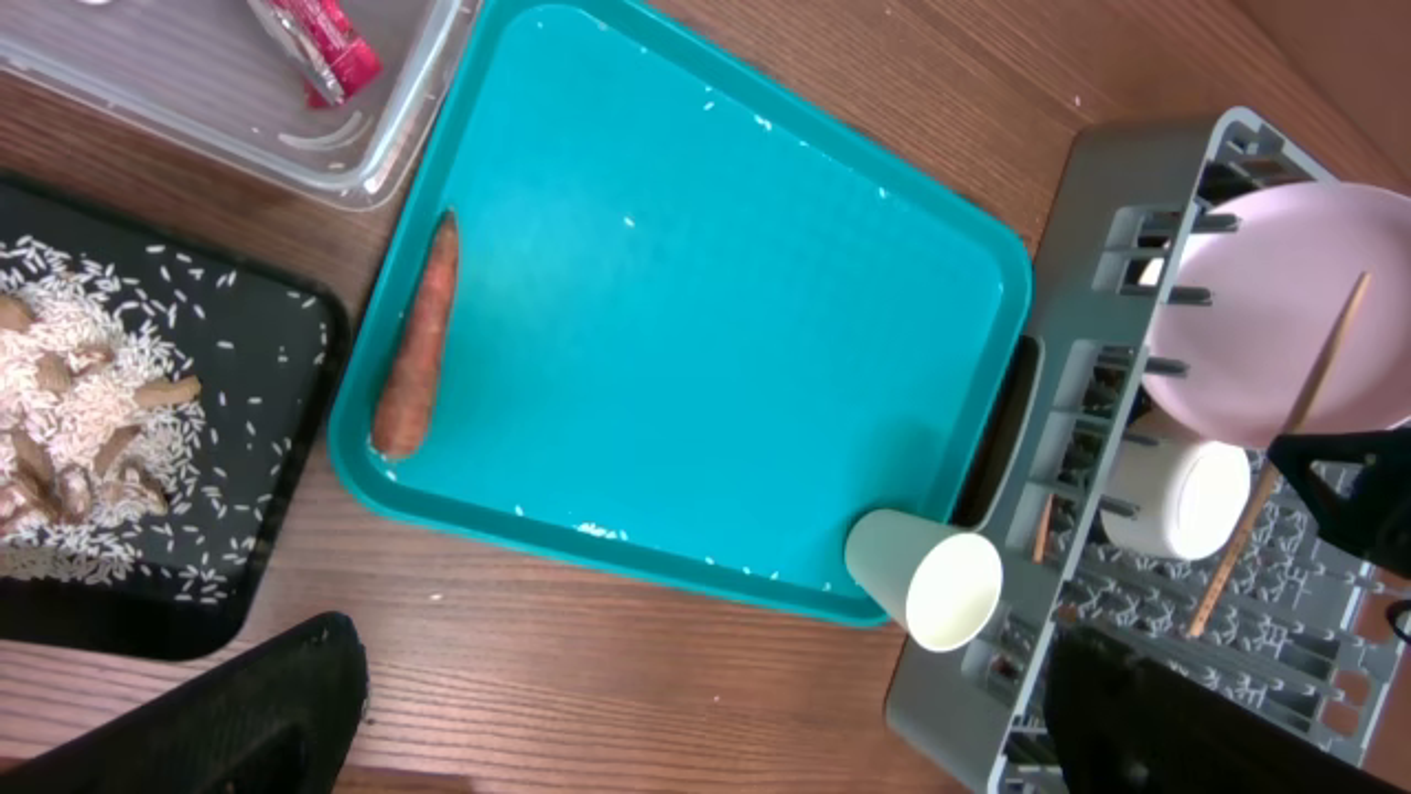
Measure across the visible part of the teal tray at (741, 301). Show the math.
True size ≈ 30.3 cm
Opposite edges: (600, 568), (780, 88)
Size in the image = √((780 − 600)² + (568 − 88)²) = 513 px
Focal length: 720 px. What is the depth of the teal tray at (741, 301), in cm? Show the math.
Depth = focal length × true size ÷ size in the image = 720 × 30.3 ÷ 513 = 42.5 cm
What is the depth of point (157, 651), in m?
0.342
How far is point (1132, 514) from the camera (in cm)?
49.7
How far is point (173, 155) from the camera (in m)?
0.323
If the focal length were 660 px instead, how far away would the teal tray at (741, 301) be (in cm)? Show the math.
Depth = focal length × true size ÷ size in the image = 660 × 30.3 ÷ 513 = 39.0 cm
